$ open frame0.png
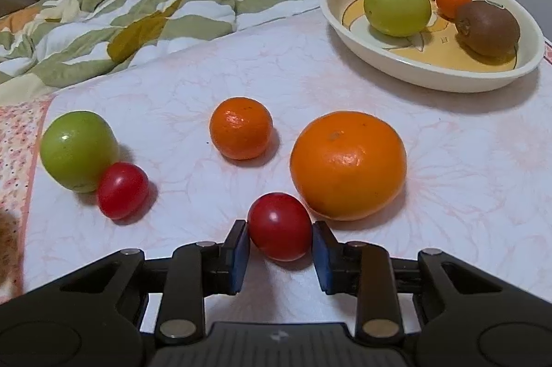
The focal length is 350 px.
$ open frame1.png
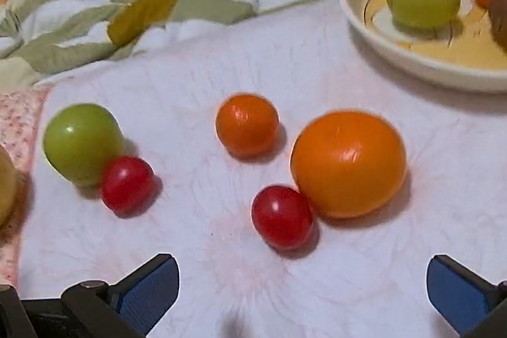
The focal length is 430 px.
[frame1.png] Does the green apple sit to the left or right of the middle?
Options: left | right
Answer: left
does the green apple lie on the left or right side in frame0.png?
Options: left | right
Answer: left
